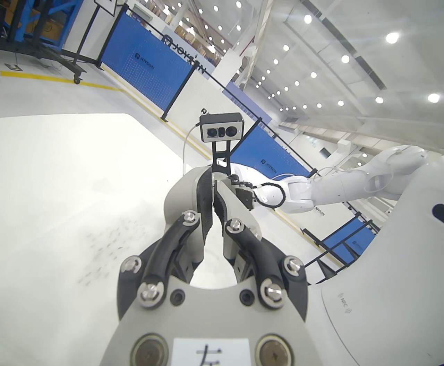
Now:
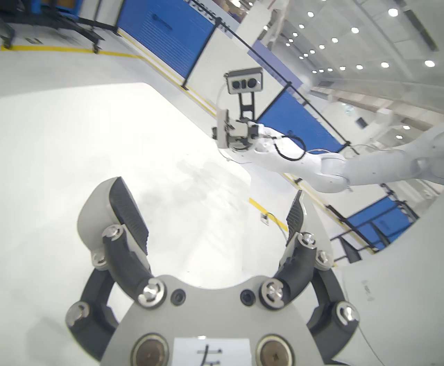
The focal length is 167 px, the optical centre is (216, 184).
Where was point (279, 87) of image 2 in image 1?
[251, 122]
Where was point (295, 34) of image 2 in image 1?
[263, 78]
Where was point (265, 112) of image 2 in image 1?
[238, 144]
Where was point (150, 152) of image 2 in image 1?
[130, 178]
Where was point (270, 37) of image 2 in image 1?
[242, 80]
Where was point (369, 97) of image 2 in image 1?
[329, 131]
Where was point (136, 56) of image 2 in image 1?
[117, 89]
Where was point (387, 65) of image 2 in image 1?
[343, 103]
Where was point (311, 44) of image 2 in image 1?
[277, 86]
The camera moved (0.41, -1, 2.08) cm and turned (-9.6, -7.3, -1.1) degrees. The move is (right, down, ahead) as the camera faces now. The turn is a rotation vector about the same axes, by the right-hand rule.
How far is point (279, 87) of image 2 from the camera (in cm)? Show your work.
In image 1: (251, 122)
Lens distortion: small
Corrected for the turn = (251, 122) rotated by (9.6, 7.3, 1.1) degrees = (280, 85)
Shift in y = 85 - 87 = -2 px, too small to triangulate
Depth ≈ 282.3 cm
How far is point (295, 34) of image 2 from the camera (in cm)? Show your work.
In image 1: (263, 78)
Lens distortion: too large to triangulate
Depth ≈ 503.3 cm
